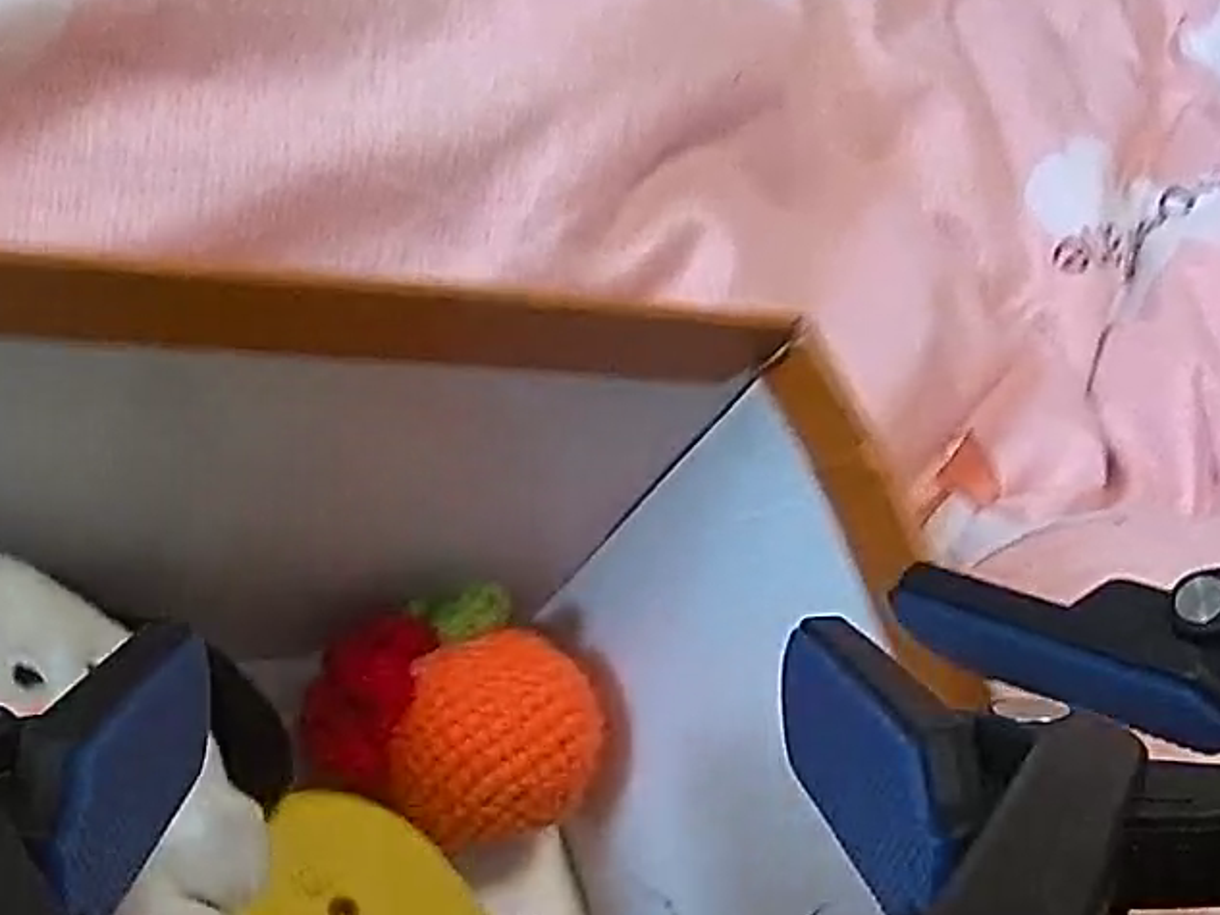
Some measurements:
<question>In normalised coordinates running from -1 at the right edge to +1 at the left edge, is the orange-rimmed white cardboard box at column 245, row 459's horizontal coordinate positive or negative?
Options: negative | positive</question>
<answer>positive</answer>
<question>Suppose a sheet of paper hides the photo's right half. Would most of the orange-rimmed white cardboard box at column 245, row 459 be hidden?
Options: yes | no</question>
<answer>no</answer>
